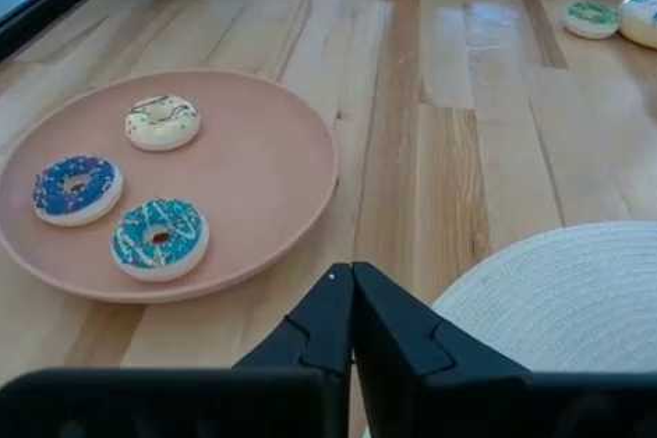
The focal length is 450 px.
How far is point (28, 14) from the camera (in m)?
0.432
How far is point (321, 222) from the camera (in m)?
0.273
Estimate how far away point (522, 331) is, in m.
0.220
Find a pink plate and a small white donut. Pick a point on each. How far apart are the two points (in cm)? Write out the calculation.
Pink plate: at (251, 172), depth ≈ 29.4 cm
Small white donut: at (162, 117), depth ≈ 30.4 cm
Difference in the image plane ≈ 7.2 cm
Depth difference = 30.4 - 29.4 = 1.0 cm
Total distance = √(difference in the image plane² + depth difference²) = √(7.2² + 1.0²) = 7.3 cm
